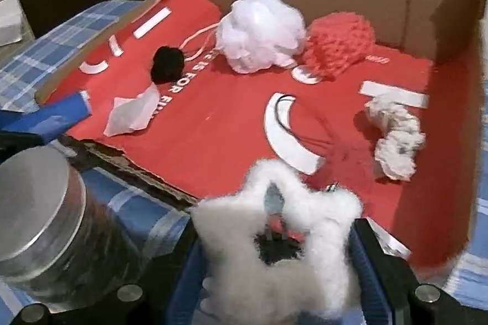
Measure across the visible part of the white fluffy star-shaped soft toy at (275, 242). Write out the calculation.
True span ≈ 4.7 cm
Edges: (205, 251), (348, 233)
Span in pixels = √((348 − 205)² + (251 − 233)²) = 144 px
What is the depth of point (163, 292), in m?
0.076
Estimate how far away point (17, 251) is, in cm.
8.5
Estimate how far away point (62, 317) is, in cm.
6.5
